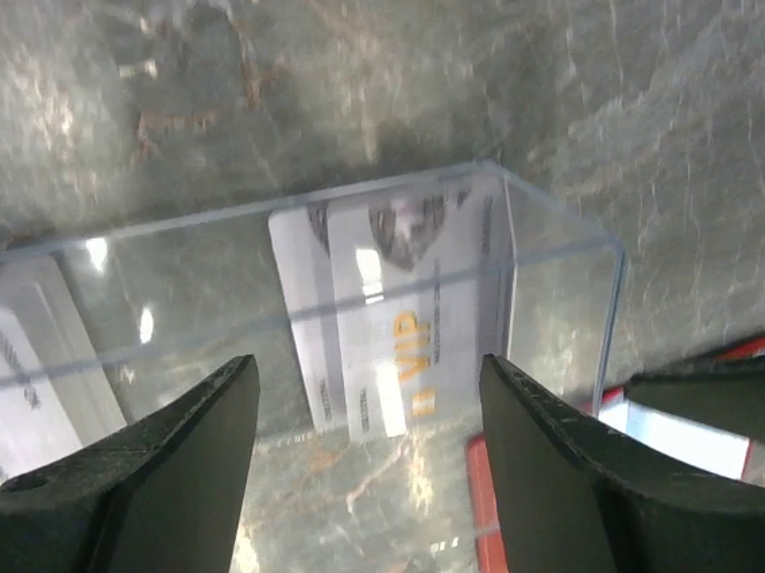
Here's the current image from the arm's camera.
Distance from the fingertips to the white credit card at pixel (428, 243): 2.4 inches.
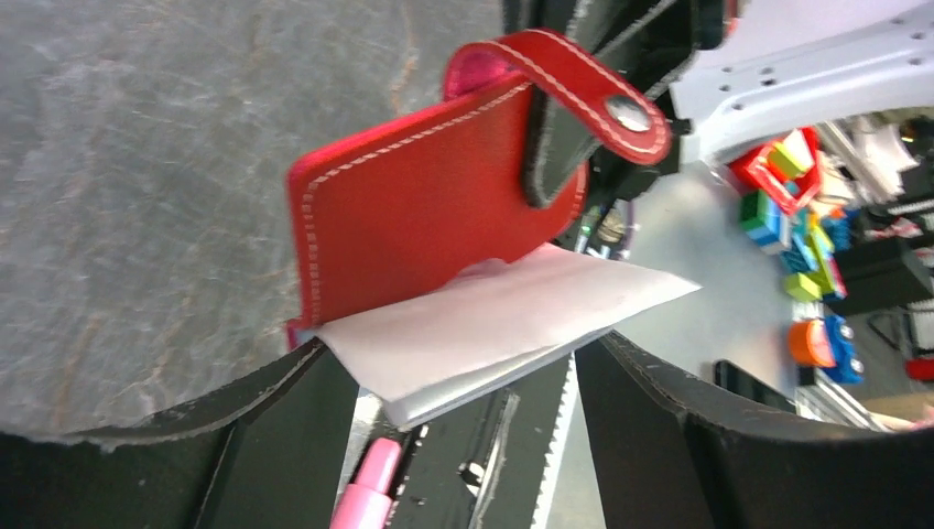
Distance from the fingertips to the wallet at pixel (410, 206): 1.9 inches.
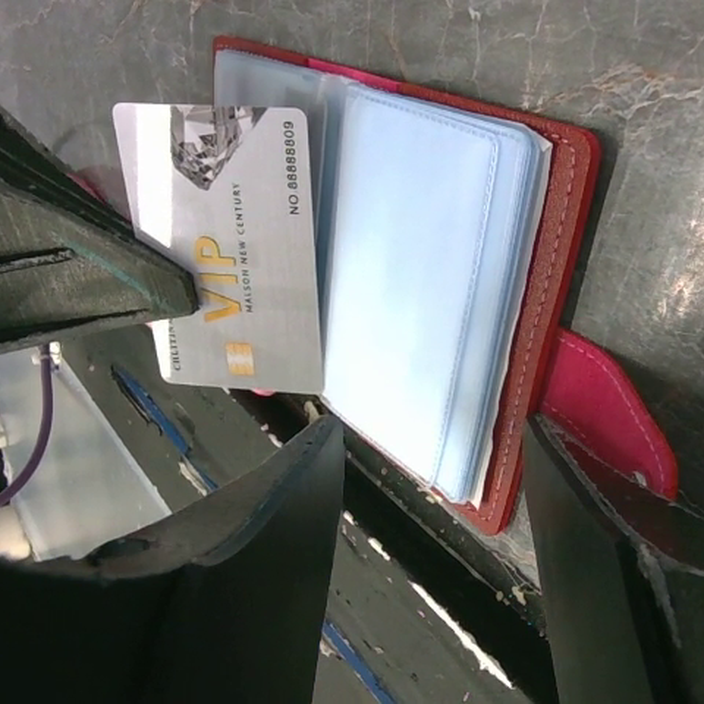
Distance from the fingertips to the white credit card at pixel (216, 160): 3.7 inches.
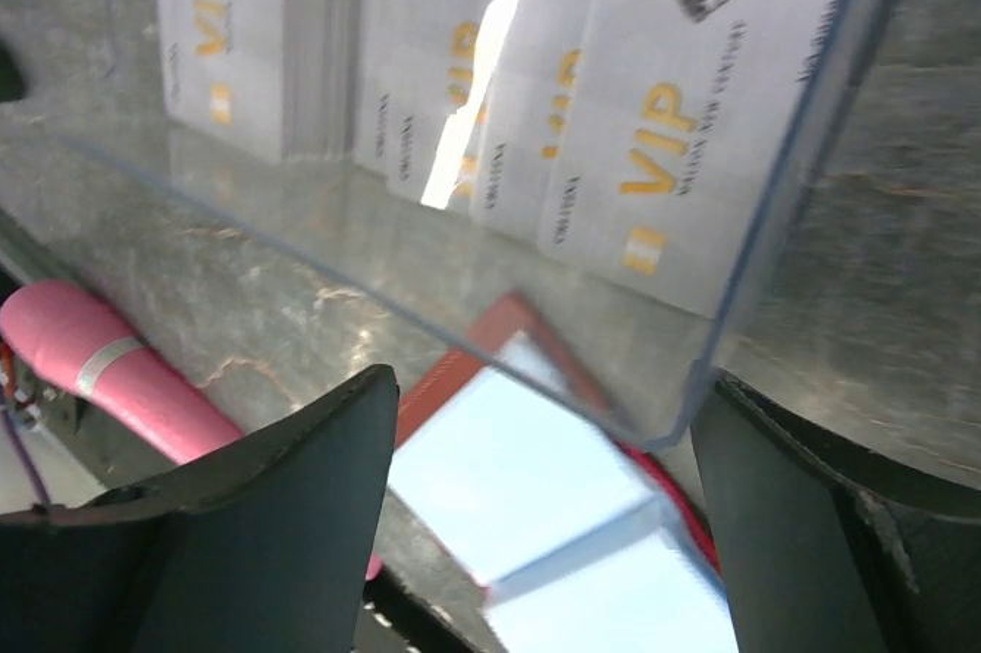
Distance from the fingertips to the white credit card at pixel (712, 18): 3.5 inches.
